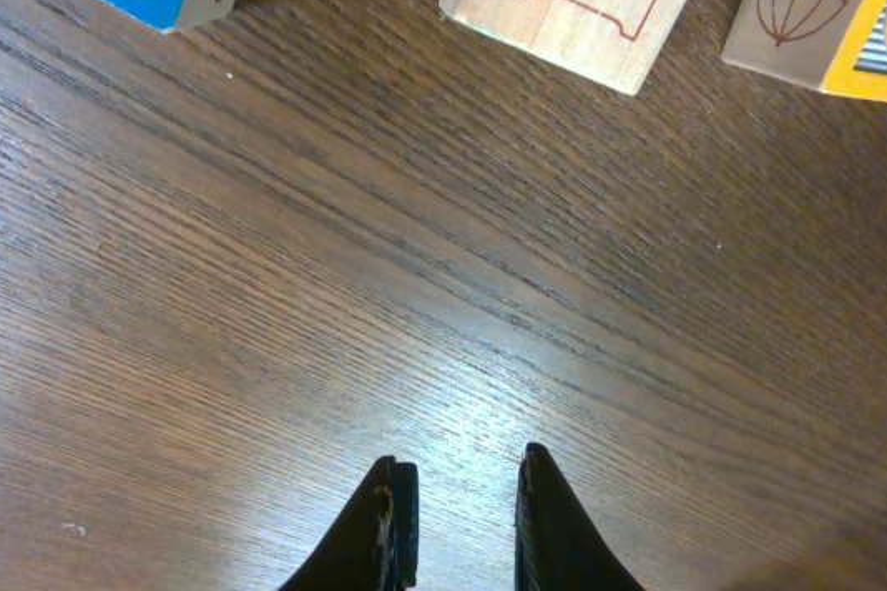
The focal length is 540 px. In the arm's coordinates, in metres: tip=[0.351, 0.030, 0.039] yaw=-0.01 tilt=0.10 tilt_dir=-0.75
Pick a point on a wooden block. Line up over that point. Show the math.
Wooden block: at (597, 34)
Going straight down, the gripper lands at: (430, 328)
Offset right in the picture ≈ 0.022 m
Offset up in the picture ≈ 0.070 m
Picture right, in the arm's axes = (cos(yaw), sin(yaw)) = (cos(-0.01), sin(-0.01)) = (1.000, -0.010)
Picture up, in the arm's axes = (-sin(yaw), cos(yaw)) = (0.010, 1.000)
Move = offset right · picture right + offset up · picture up = 0.022 · (1.000, -0.010) + 0.070 · (0.010, 1.000) = (0.023, 0.070) m
Goal = tip + move = (0.351, 0.030) + (0.023, 0.070) = (0.374, 0.100) m
Length of the move = √(0.023² + 0.070²) = 0.074 m
Lined up before moving (within 0.02 m)? 0.074 ≥ 0.02, so no
